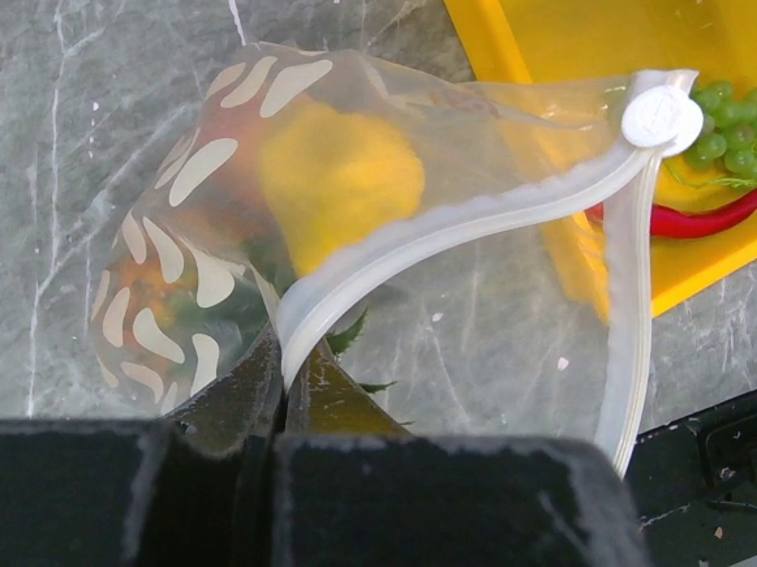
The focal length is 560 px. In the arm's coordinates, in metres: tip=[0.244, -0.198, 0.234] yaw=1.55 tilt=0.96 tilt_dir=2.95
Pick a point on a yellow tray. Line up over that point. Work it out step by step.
Yellow tray: pixel (568, 9)
Where the gripper would land: (228, 299)
Gap right in the image ~ 0.245 m
Gap up in the image ~ 0.217 m
Image right, in the arm's axes = (cos(yaw), sin(yaw)) = (cos(1.55), sin(1.55)) = (0.021, 1.000)
Image up, in the arm's axes = (-sin(yaw), cos(yaw)) = (-1.000, 0.021)
Move = gap right * image right + gap up * image up = 0.245 * (0.021, 1.000) + 0.217 * (-1.000, 0.021) = (-0.212, 0.250) m
Goal = tip + move = (0.244, -0.198) + (-0.212, 0.250) = (0.032, 0.052) m
Length of the move = sqrt((-0.212)**2 + 0.250**2) = 0.328 m
Lined up to begin with (within 0.02 m)? 0.328 >= 0.02, so no
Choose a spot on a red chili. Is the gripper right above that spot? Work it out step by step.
Red chili: pixel (676, 224)
Where the gripper would land: (228, 299)
Gap right in the image ~ 0.313 m
Gap up in the image ~ 0.057 m
Image right, in the arm's axes = (cos(yaw), sin(yaw)) = (cos(1.55), sin(1.55)) = (0.021, 1.000)
Image up, in the arm's axes = (-sin(yaw), cos(yaw)) = (-1.000, 0.021)
Move = gap right * image right + gap up * image up = 0.313 * (0.021, 1.000) + 0.057 * (-1.000, 0.021) = (-0.050, 0.314) m
Goal = tip + move = (0.244, -0.198) + (-0.050, 0.314) = (0.194, 0.116) m
Length of the move = sqrt((-0.050)**2 + 0.314**2) = 0.318 m
Lined up (within 0.02 m)? 0.318 >= 0.02, so no
